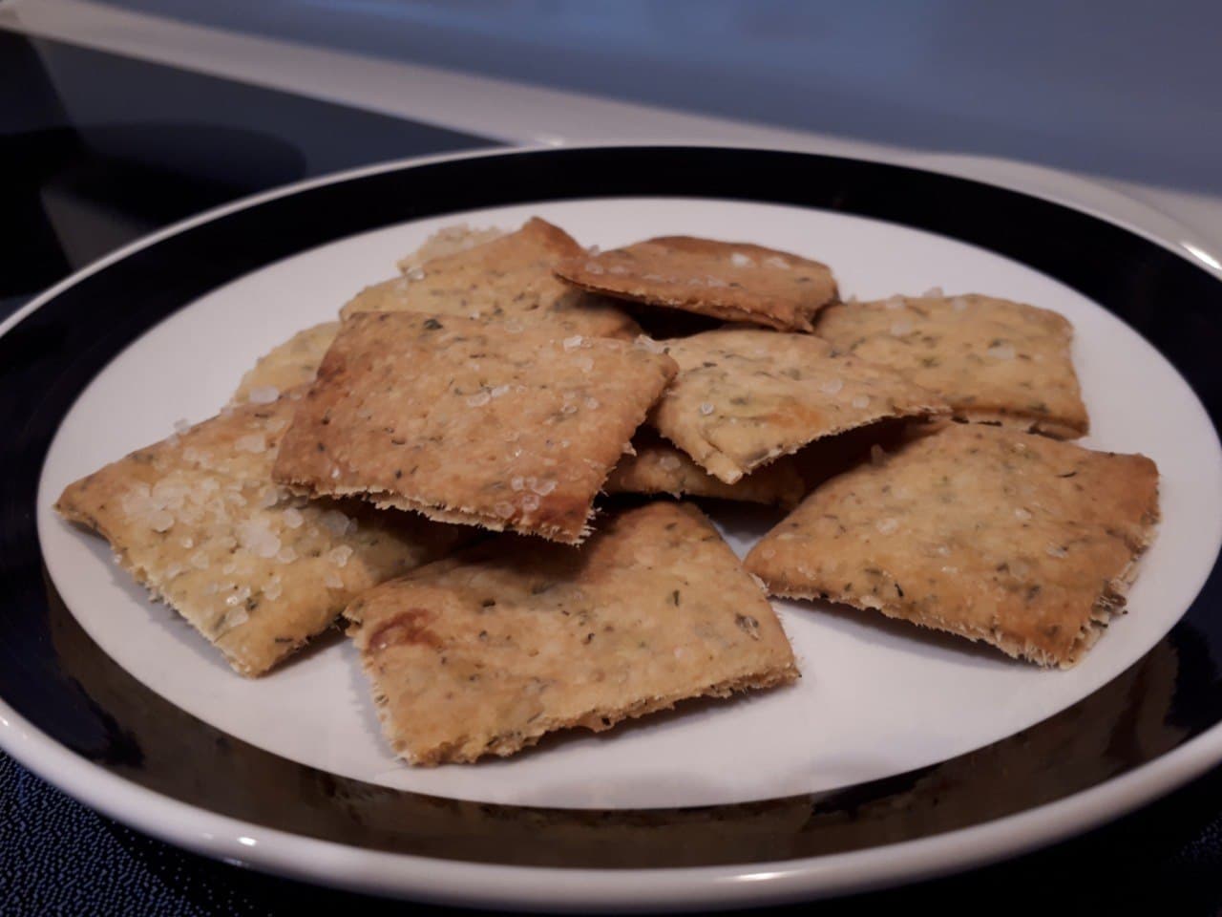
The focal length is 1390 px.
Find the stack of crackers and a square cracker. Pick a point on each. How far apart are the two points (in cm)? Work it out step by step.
Stack of crackers: at (603, 424), depth ≈ 17.6 cm
Square cracker: at (565, 637), depth ≈ 16.9 cm
Difference across the image ≈ 2.6 cm
Depth difference = 17.6 − 16.9 = 0.7 cm
Distance = √(difference across the image² + depth difference²) = √(2.6² + 0.7²) = 2.7 cm
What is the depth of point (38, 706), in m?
0.16
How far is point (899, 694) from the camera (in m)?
0.17
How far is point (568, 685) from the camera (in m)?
0.16
